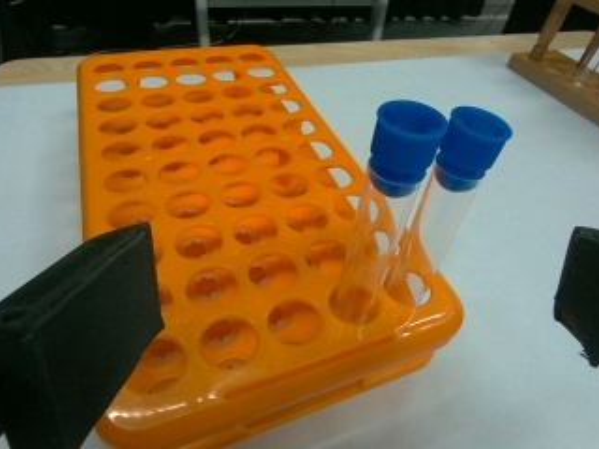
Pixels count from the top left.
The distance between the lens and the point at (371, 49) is 19.0 in.
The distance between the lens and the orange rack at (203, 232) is 6.5 in.
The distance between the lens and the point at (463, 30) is 90.6 in.
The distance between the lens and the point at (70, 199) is 9.4 in.
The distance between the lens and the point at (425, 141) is 3.5 in.
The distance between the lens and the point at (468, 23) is 94.4 in.
